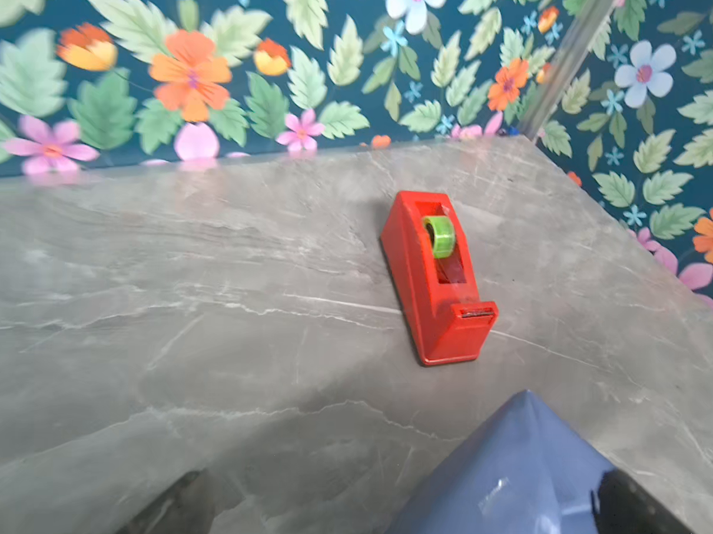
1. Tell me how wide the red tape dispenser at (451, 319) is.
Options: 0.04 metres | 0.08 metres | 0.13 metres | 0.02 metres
0.08 metres
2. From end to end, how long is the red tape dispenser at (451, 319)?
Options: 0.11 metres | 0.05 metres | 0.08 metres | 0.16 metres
0.16 metres
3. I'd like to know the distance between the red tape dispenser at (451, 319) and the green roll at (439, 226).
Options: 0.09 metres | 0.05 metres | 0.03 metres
0.09 metres
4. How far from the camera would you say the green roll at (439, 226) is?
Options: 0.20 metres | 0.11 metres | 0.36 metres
0.36 metres
